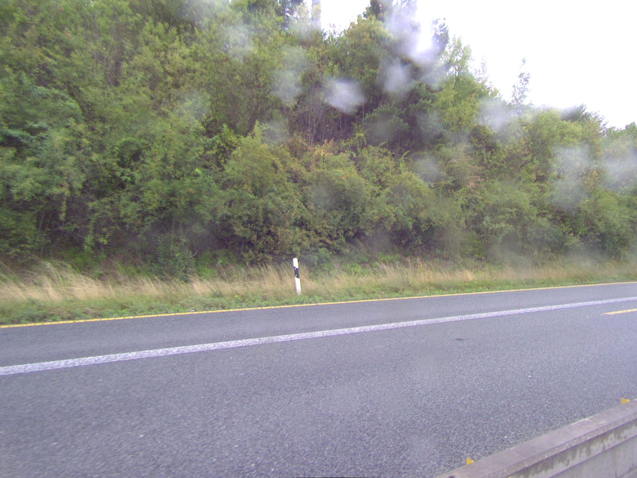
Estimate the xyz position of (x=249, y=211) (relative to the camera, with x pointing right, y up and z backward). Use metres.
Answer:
(-2.09, 0.81, -12.11)

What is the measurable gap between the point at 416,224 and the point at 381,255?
214 centimetres

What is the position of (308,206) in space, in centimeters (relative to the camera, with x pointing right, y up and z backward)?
(-32, 110, -1370)

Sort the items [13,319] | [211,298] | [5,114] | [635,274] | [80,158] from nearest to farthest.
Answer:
[13,319] < [211,298] < [5,114] < [80,158] < [635,274]

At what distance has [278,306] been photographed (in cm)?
874

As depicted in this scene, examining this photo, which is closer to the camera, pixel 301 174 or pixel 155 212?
pixel 155 212

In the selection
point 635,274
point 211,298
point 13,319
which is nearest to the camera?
point 13,319

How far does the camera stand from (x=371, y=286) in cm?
1108

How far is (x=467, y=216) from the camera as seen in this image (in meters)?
18.4

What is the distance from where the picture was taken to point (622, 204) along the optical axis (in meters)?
26.0

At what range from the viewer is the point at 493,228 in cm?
1956

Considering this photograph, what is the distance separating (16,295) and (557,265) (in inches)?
756

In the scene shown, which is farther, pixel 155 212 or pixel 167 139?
pixel 167 139

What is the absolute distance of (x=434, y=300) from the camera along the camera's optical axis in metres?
9.60

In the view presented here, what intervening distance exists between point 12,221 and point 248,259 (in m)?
5.94

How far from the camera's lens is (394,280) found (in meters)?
11.8

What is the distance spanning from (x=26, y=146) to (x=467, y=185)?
1737cm

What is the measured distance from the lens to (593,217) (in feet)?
72.7

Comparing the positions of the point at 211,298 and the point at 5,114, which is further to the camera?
the point at 5,114

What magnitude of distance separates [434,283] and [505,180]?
41.4 feet

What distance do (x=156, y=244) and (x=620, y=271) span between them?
67.9 ft

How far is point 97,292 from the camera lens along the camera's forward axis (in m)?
8.41

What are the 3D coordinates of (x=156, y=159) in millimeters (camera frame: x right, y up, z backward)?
(-4159, 1976, -10304)
